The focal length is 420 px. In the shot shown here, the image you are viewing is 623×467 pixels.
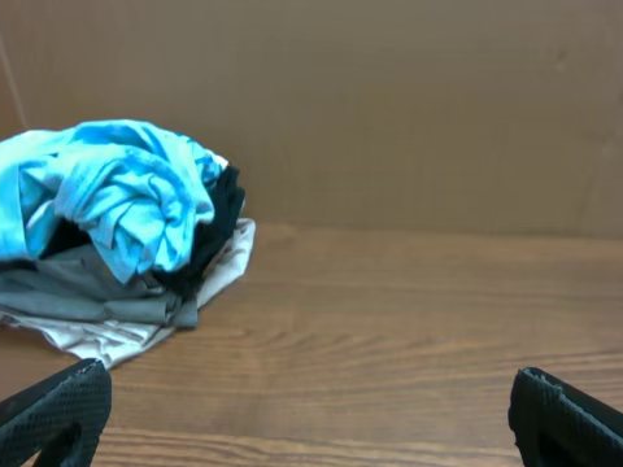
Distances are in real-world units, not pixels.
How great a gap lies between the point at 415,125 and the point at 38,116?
1.708ft

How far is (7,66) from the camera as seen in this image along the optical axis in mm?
554

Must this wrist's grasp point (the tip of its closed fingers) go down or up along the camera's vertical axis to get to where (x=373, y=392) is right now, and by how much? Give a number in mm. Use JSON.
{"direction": "down", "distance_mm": 99}

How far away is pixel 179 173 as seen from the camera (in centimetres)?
38.0

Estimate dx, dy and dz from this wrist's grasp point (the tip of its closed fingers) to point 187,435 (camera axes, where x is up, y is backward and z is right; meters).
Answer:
(-0.115, -0.213, -0.090)

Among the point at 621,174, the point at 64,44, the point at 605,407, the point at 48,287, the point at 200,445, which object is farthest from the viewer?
the point at 621,174

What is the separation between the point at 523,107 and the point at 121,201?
0.502 meters

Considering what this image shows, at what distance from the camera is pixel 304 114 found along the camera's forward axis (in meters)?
0.565

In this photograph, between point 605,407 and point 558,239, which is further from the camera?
point 558,239

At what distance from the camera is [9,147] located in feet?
1.320

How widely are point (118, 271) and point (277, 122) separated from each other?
11.91 inches

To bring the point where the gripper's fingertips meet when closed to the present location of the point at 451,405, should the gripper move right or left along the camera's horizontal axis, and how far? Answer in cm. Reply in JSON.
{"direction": "right", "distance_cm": 11.4}

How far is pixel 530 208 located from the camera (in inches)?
24.41

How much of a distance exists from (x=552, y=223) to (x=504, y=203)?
8.6cm

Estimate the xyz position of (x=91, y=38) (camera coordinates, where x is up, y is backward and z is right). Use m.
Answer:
(0.247, -0.530, -0.278)

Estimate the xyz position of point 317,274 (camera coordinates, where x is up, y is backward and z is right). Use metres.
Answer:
(-0.050, -0.518, 0.007)

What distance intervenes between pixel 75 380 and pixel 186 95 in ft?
1.756

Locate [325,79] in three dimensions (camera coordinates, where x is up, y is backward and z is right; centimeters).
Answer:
(19.8, -54.4, 1.8)

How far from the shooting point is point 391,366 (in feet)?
1.245

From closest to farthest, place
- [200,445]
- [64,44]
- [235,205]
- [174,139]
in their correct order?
[200,445] < [174,139] < [235,205] < [64,44]

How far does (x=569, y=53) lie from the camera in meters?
0.520

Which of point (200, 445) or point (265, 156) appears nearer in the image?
point (200, 445)

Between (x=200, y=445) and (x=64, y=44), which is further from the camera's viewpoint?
(x=64, y=44)

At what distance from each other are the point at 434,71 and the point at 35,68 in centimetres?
52.0

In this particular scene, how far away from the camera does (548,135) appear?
0.569 meters

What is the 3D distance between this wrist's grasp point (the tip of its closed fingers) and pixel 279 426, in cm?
25.1

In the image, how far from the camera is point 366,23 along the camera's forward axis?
0.511 m
